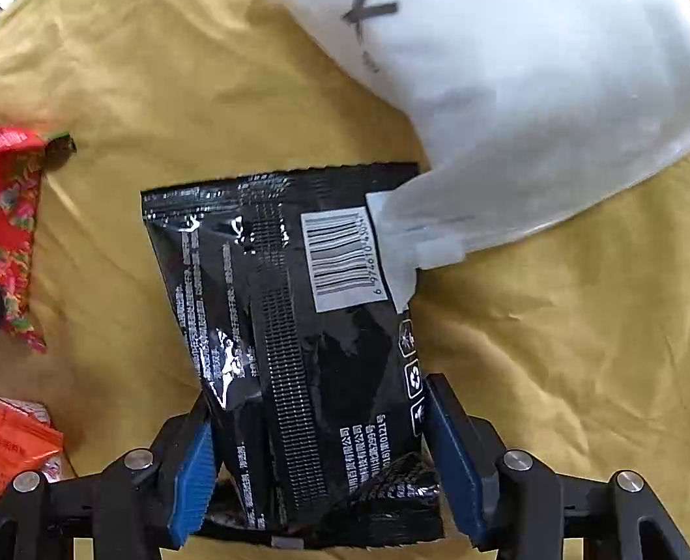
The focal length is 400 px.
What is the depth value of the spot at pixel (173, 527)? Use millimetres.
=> 60 mm
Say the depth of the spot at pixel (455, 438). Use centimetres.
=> 8.6 cm
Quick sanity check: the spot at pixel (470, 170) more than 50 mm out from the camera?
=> yes
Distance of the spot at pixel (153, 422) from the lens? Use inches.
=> 6.3 in
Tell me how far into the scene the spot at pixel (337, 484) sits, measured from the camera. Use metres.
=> 0.098 m
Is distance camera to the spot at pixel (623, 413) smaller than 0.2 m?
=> yes
